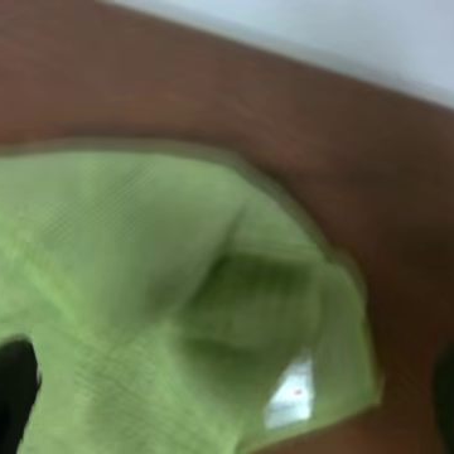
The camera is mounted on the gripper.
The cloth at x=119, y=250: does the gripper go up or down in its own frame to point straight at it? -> Down
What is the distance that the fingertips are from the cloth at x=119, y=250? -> Roughly 12.4 centimeters
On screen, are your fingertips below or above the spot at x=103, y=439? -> Above
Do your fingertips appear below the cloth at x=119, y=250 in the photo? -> Yes
